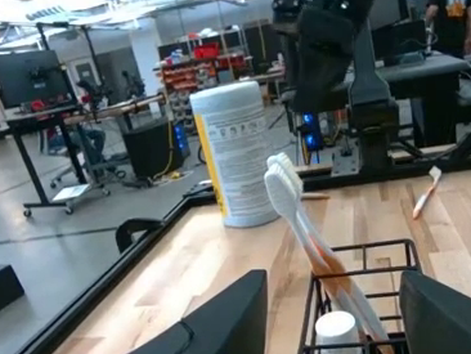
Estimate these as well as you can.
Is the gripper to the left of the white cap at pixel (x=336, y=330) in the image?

Yes.

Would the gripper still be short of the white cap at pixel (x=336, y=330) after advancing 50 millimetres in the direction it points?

Yes.

